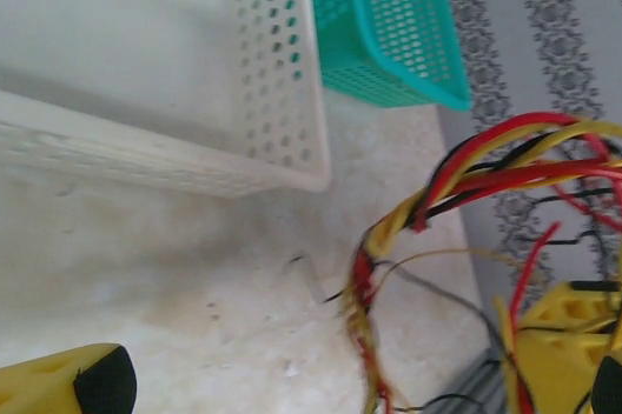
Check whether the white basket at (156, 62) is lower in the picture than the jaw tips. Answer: no
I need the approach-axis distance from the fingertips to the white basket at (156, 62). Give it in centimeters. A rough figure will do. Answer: 25 centimeters
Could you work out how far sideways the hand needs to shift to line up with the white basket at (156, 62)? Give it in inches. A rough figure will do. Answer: 5 inches left
